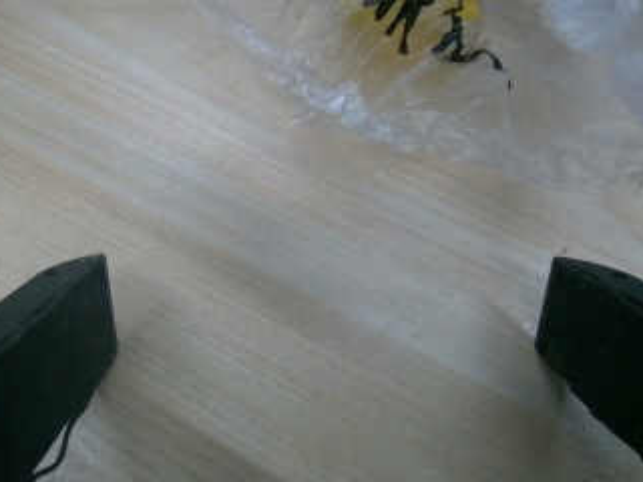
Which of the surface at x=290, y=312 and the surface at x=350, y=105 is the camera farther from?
surface at x=350, y=105
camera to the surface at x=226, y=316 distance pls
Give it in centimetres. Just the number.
9.9
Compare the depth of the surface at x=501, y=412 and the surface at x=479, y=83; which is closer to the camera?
surface at x=501, y=412
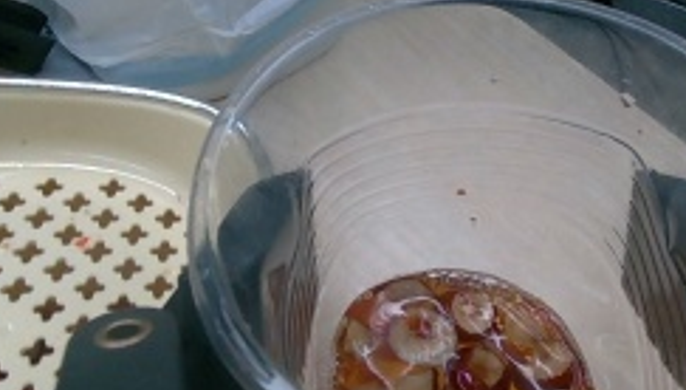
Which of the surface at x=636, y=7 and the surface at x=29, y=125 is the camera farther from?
surface at x=636, y=7
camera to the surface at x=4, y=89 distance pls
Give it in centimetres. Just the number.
19.9
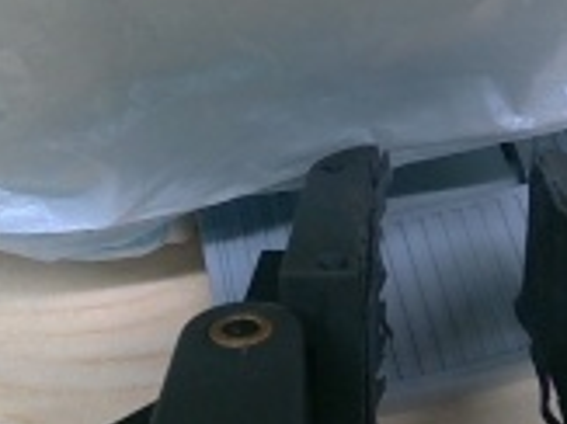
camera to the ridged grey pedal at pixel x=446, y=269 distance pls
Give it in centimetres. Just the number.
10.0
